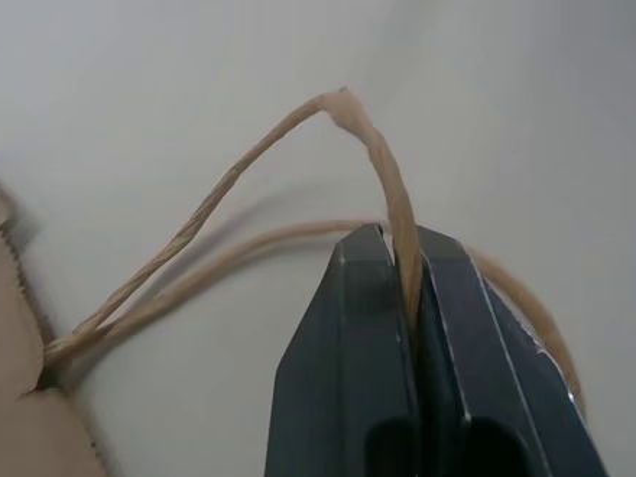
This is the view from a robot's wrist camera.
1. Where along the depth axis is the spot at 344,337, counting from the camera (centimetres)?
6.5 centimetres
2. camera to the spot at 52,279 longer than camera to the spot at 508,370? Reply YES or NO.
YES
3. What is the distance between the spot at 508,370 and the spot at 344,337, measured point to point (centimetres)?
1.8 centimetres
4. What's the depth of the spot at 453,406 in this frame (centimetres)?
6.1 centimetres
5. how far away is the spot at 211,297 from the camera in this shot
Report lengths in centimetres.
11.8 centimetres
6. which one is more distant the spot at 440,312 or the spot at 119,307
The spot at 119,307
